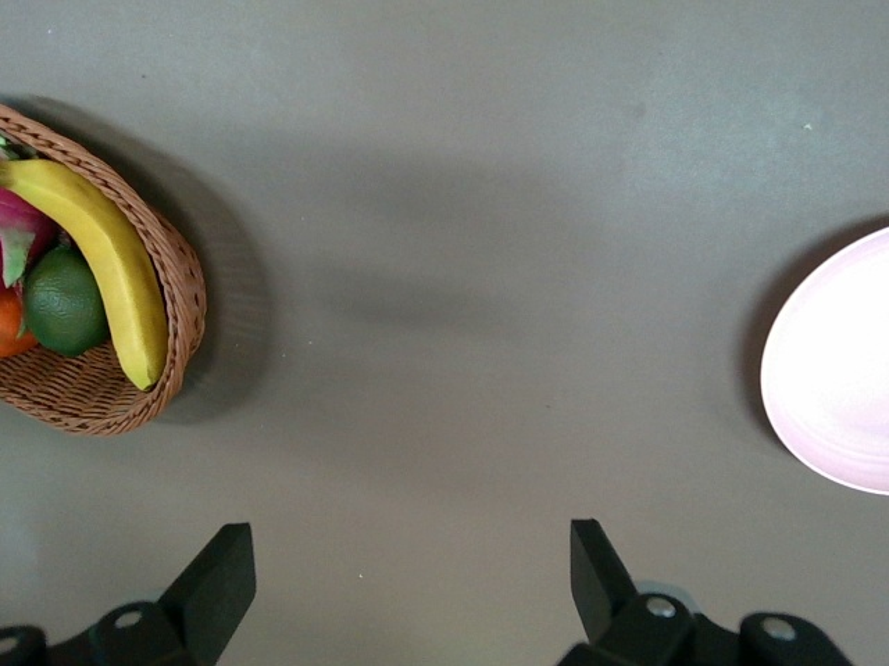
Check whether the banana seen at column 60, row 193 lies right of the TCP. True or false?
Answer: False.
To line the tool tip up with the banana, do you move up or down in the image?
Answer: Up.
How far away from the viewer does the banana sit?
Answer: About 39.0 centimetres.
